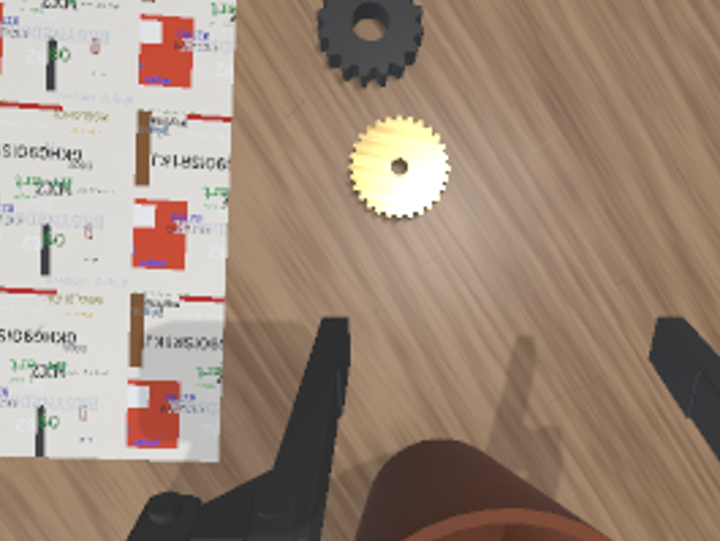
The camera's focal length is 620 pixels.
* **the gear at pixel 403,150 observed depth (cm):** 21.7
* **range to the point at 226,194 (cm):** 22.7
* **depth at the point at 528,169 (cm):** 22.7
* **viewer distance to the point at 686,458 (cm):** 22.4
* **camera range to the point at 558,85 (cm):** 22.7
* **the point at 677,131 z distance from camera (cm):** 22.7
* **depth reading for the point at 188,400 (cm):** 22.5
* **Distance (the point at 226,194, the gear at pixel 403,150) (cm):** 6.5
